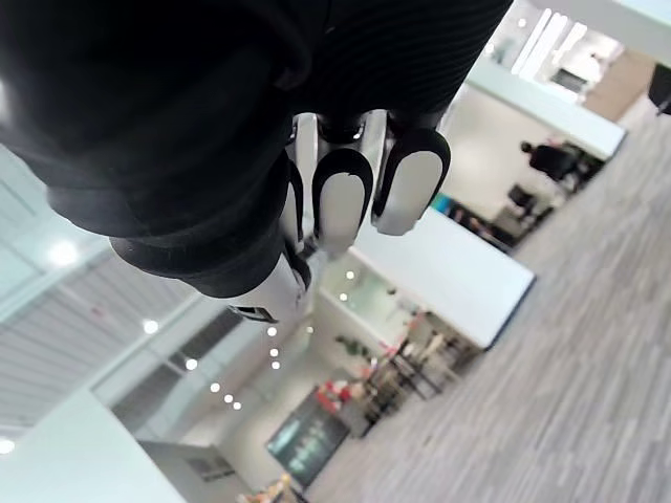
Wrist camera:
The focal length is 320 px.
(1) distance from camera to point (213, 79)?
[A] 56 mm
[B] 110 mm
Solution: A
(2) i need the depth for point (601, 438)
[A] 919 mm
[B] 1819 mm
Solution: A
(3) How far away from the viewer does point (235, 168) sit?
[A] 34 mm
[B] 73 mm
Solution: B
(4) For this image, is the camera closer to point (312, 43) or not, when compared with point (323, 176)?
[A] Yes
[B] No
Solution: A
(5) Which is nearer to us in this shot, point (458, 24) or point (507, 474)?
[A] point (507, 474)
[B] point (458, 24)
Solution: B
